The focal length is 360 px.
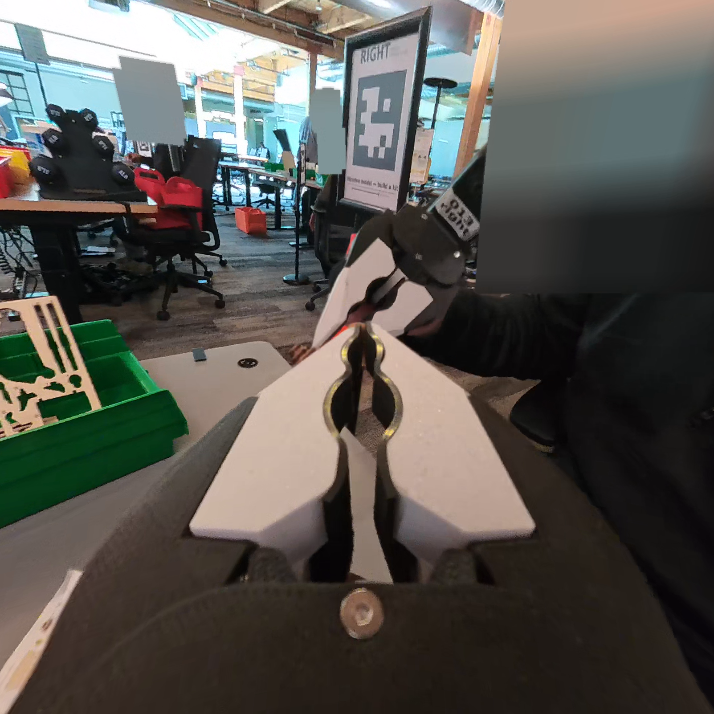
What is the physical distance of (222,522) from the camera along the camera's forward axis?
65 millimetres

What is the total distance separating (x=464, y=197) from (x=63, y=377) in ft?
1.643

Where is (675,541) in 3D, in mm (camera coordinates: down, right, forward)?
(134, 229, 250)

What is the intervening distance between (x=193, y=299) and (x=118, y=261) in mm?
1025

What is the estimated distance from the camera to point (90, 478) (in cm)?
37.2

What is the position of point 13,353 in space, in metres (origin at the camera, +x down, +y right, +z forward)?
(-0.003, -0.416, 0.445)

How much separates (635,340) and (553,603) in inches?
13.26

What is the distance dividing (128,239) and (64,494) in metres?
2.222

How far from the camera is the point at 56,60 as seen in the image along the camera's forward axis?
15.324 ft

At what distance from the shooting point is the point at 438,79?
161.41 inches

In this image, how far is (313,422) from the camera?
0.086 metres

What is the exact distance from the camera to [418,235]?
283mm

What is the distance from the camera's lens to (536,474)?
72 millimetres

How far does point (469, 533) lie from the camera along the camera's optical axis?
0.062m

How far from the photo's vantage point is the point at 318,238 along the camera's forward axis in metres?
2.530

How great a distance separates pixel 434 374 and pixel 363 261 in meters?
0.168

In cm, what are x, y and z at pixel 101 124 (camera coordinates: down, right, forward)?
(-303.5, -333.7, 485.8)

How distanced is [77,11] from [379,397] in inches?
300.38
